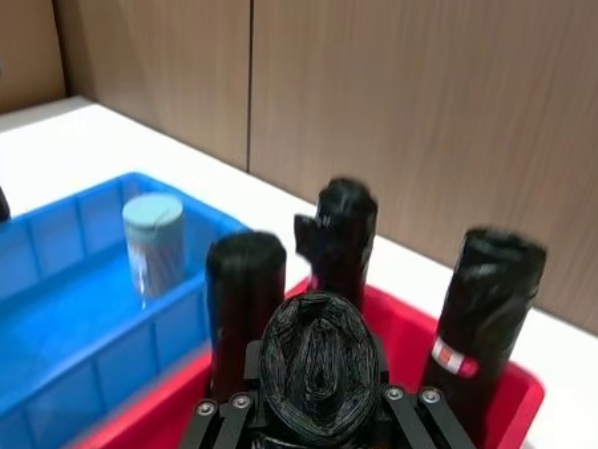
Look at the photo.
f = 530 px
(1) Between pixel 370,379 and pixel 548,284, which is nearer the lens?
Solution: Pixel 370,379
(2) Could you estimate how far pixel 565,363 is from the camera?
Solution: About 445 millimetres
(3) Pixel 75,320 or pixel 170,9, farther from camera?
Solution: Pixel 170,9
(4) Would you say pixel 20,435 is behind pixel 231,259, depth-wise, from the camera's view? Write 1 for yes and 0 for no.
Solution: 1
